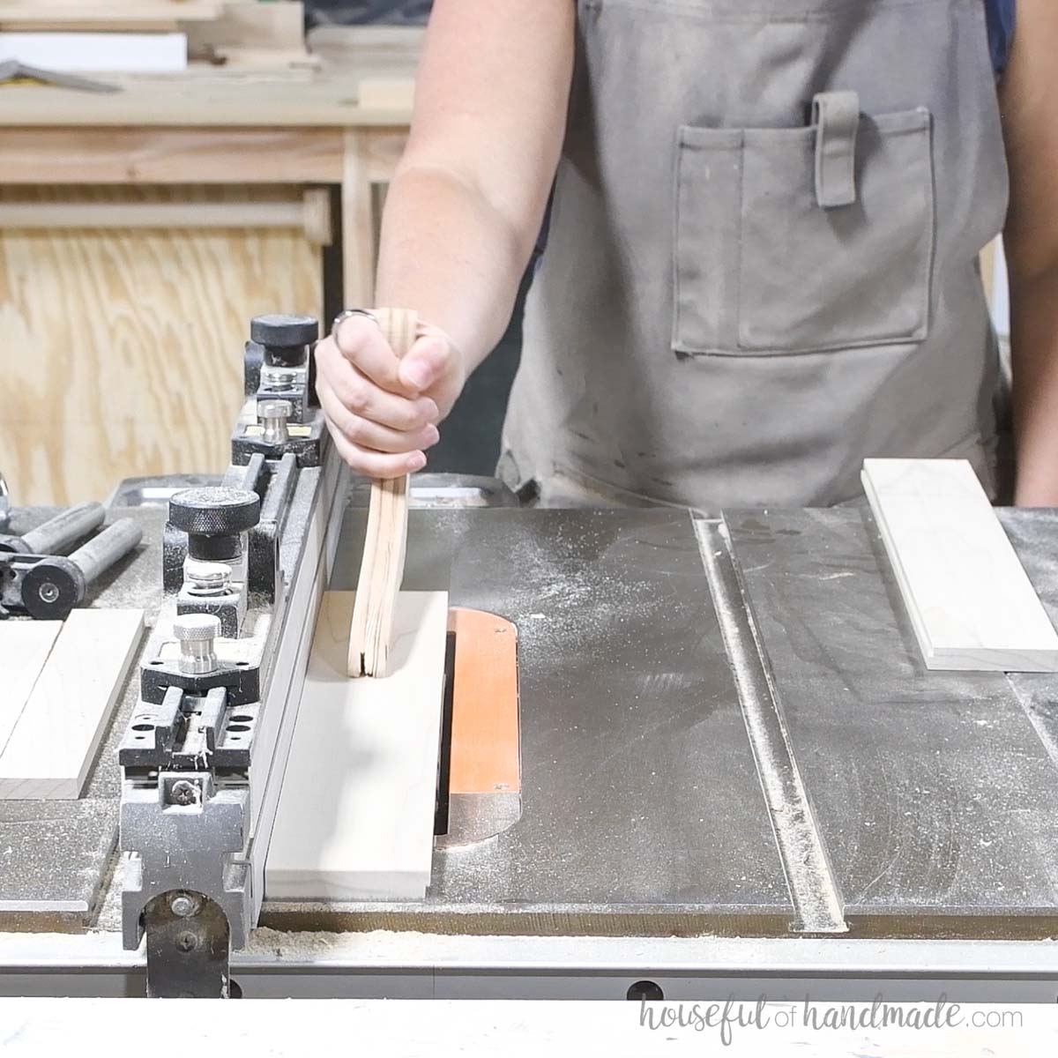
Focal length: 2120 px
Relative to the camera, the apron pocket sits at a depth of 147 cm.
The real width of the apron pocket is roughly 18 cm.
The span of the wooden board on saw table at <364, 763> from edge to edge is 7 cm.
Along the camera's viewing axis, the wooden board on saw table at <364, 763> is 107 cm out.
